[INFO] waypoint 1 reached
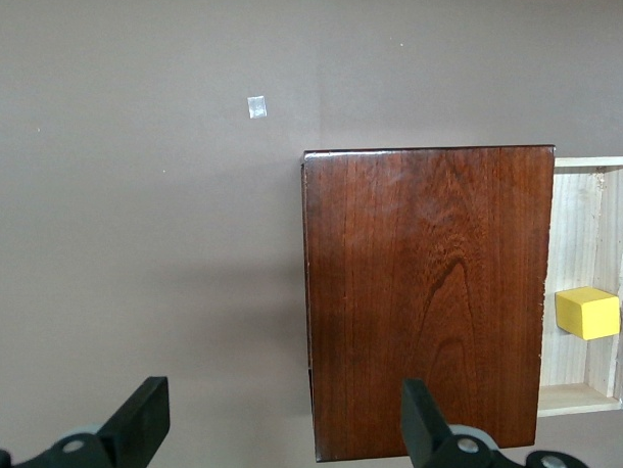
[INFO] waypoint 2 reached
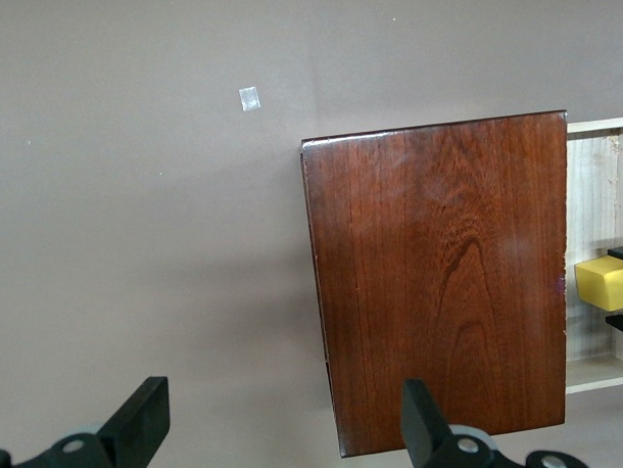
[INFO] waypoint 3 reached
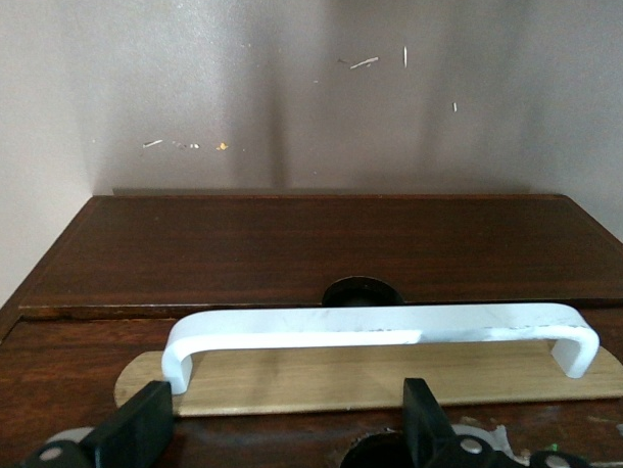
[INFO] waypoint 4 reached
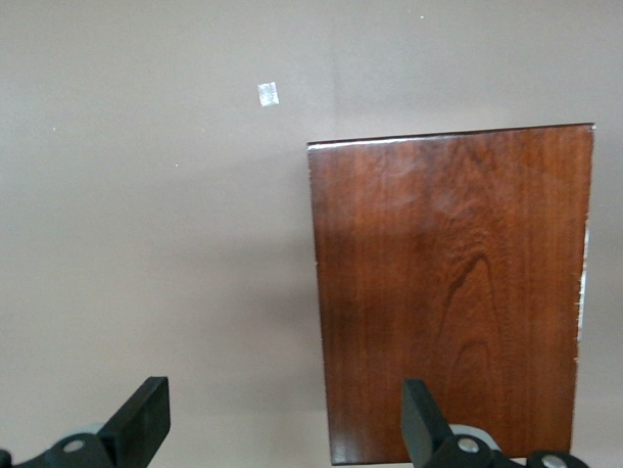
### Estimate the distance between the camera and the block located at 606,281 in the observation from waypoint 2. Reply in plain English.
It's 46.1 cm away.

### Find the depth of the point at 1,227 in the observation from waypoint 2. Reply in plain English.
It's roughly 56.9 cm from the lens.

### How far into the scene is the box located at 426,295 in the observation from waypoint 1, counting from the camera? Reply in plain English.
I'd say 41.8 cm.

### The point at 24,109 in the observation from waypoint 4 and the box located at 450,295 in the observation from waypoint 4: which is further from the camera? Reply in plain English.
The point at 24,109 in the observation from waypoint 4 is farther.

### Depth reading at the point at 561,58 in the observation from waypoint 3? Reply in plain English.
It's about 24.0 cm away.

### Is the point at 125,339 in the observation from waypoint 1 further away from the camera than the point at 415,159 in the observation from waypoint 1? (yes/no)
yes

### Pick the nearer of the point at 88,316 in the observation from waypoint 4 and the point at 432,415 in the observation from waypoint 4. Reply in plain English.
Pretty sure it's the point at 432,415 in the observation from waypoint 4.

